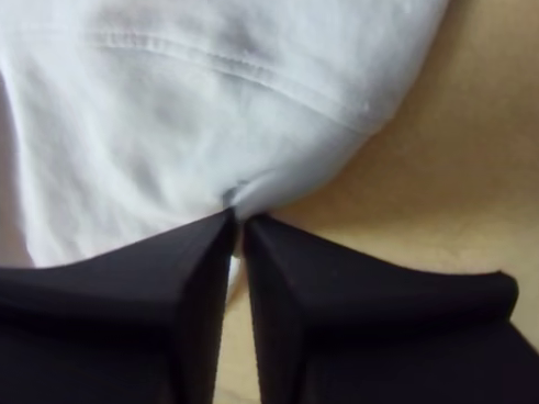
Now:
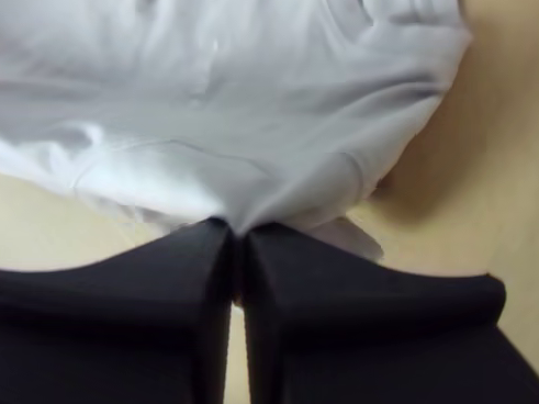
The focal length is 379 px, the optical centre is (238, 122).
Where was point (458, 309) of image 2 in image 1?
on the gripper
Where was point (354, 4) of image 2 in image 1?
out of view
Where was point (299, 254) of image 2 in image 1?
on the gripper
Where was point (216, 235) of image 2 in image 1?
on the gripper
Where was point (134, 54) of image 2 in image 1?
out of view
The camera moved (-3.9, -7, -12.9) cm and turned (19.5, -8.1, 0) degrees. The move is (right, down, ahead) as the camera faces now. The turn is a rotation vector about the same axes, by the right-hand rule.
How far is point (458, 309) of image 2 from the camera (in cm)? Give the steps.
In image 1: it moves with the camera, so can't triangulate
Depth by eye ≈ 3.6 cm
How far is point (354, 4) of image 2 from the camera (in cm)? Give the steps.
In image 1: out of view, so can't triangulate
Depth by eye ≈ 22.2 cm
